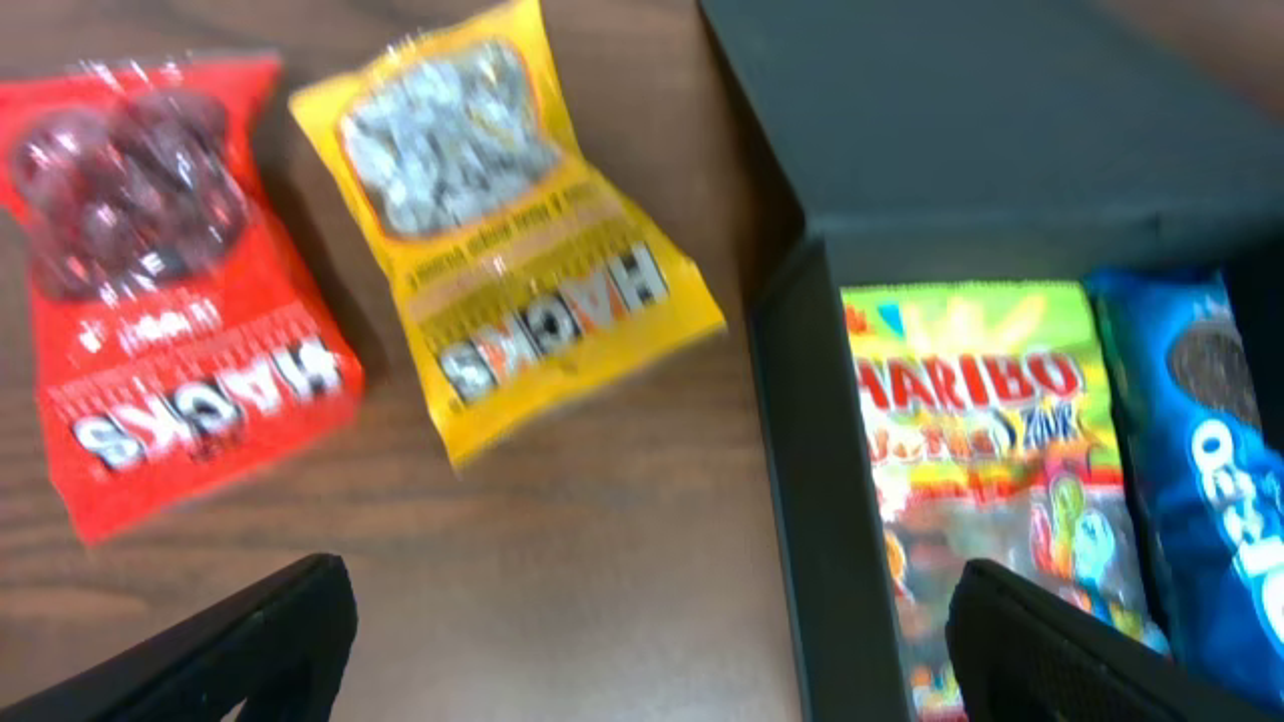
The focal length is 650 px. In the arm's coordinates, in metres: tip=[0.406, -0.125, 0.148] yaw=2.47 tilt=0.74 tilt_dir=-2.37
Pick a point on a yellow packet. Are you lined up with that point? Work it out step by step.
Yellow packet: pixel (550, 293)
Going straight down, the gripper lands at: (595, 565)
Error right in the picture ≈ -0.020 m
Error up in the picture ≈ 0.096 m
Picture right, in the arm's axes = (cos(yaw), sin(yaw)) = (cos(2.47), sin(2.47)) = (-0.783, 0.622)
Picture up, in the arm's axes = (-sin(yaw), cos(yaw)) = (-0.622, -0.783)
Move = error right × picture right + error up × picture up = -0.020 × (-0.783, 0.622) + 0.096 × (-0.622, -0.783) = (-0.044, -0.088) m
New position = tip + move = (0.406, -0.125) + (-0.044, -0.088) = (0.362, -0.213) m
Distance to move = √((-0.044)² + (-0.088)²) = 0.098 m
Lined up (within 0.02 m)? 0.098 ≥ 0.02, so no
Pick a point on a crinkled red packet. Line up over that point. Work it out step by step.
Crinkled red packet: pixel (197, 374)
Going straight down, the gripper lands at: (595, 565)
Error right in the picture ≈ -0.137 m
Error up in the picture ≈ 0.061 m
Picture right, in the arm's axes = (cos(yaw), sin(yaw)) = (cos(2.47), sin(2.47)) = (-0.783, 0.622)
Picture up, in the arm's axes = (-sin(yaw), cos(yaw)) = (-0.622, -0.783)
Move = error right × picture right + error up × picture up = -0.137 × (-0.783, 0.622) + 0.061 × (-0.622, -0.783) = (0.069, -0.133) m
New position = tip + move = (0.406, -0.125) + (0.069, -0.133) = (0.475, -0.258) m
Distance to move = √(0.069² + (-0.133)²) = 0.150 m
Lined up before the move (within 0.02 m)? 0.150 ≥ 0.02, so no
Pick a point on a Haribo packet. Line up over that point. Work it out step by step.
Haribo packet: pixel (978, 370)
Going straight down, the gripper lands at: (595, 565)
Error right in the picture ≈ 0.144 m
Error up in the picture ≈ 0.074 m
Picture right, in the arm's axes = (cos(yaw), sin(yaw)) = (cos(2.47), sin(2.47)) = (-0.783, 0.622)
Picture up, in the arm's axes = (-sin(yaw), cos(yaw)) = (-0.622, -0.783)
Move = error right × picture right + error up × picture up = 0.144 × (-0.783, 0.622) + 0.074 × (-0.622, -0.783) = (-0.159, 0.032) m
New position = tip + move = (0.406, -0.125) + (-0.159, 0.032) = (0.247, -0.093) m
Distance to move = √((-0.159)² + 0.032²) = 0.162 m
Lined up before the move (within 0.02 m)? 0.162 ≥ 0.02, so no
